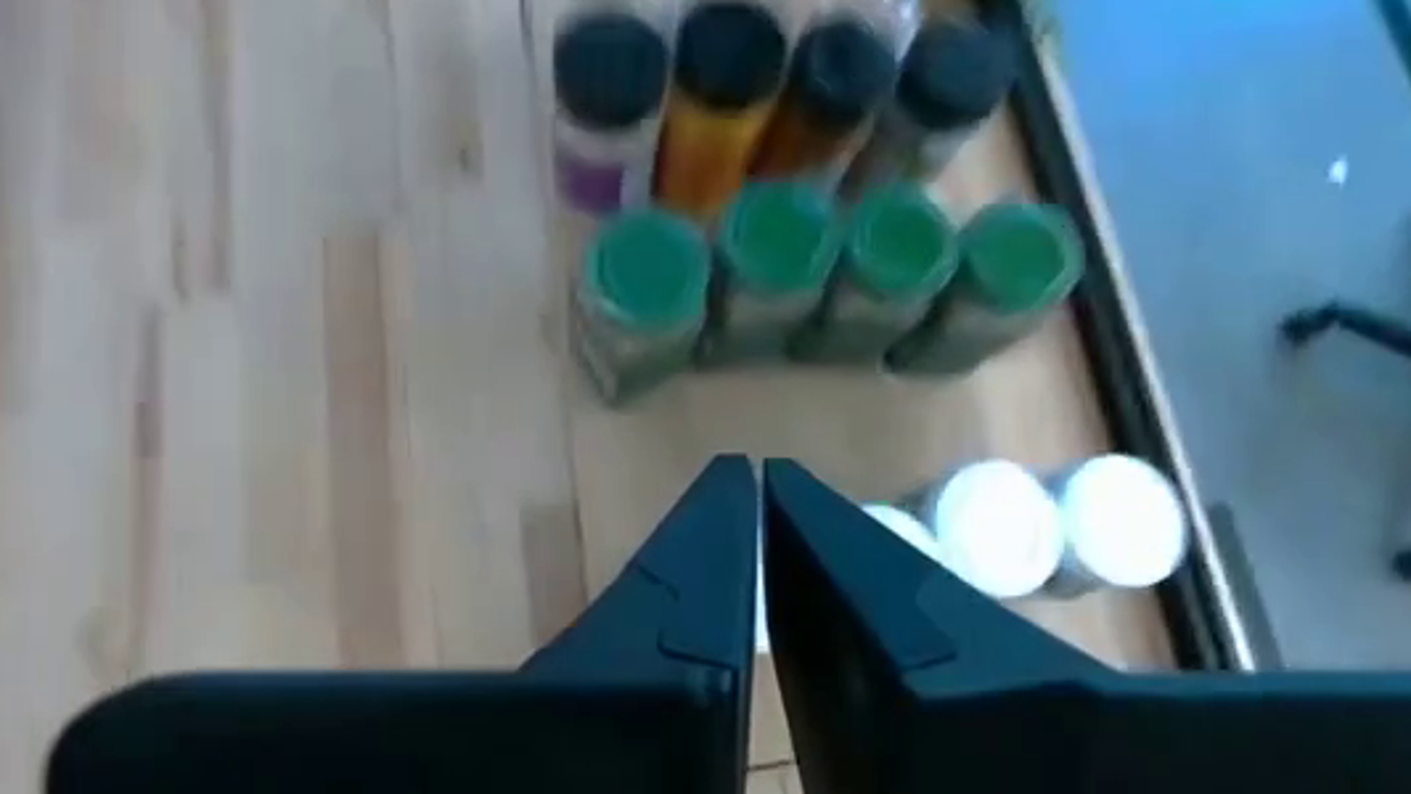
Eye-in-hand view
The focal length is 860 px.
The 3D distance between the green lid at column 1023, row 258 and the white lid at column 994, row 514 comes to 0.097 m.
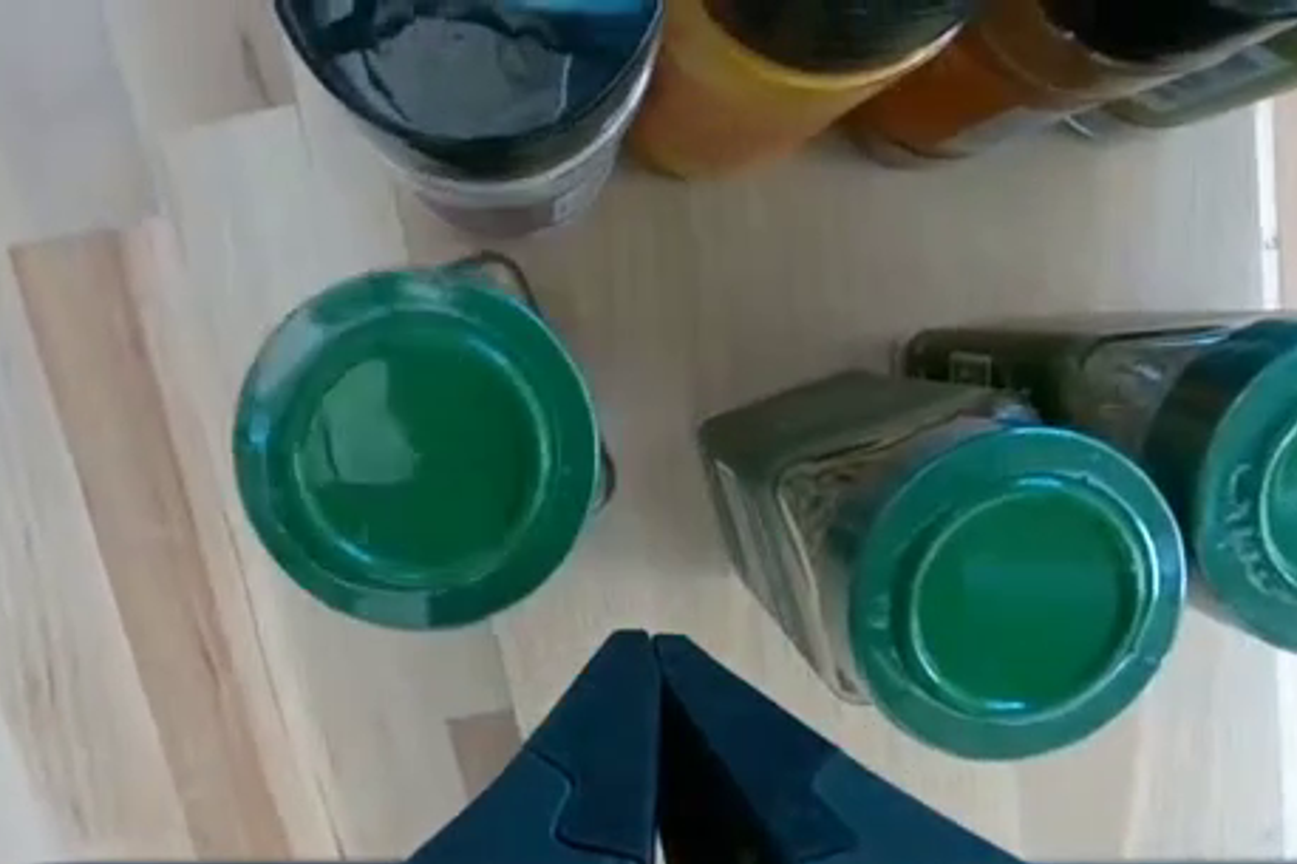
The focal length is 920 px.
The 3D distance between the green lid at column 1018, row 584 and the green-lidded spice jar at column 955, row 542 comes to 0.010 m.
